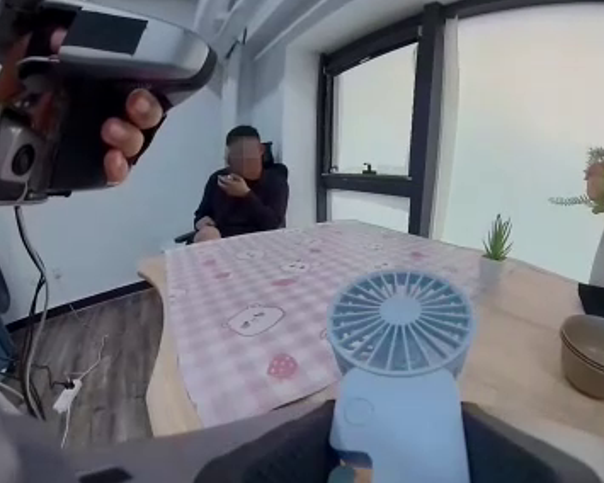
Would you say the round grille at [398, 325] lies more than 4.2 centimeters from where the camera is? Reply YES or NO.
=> YES
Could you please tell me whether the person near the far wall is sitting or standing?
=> The person near the far wall is sitting.
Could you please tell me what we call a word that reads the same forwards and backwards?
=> A palindrome
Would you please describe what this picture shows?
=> A gripper holds a light-blue handheld fan near a wooden table partly covered by a pink checked cloth, with a small potted plant and bowls on the table, a person in dark clothes seated beyond it, and another person's fingers around a device at the upper left.
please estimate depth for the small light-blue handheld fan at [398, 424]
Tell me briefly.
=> 7.0 centimeters, roughly.
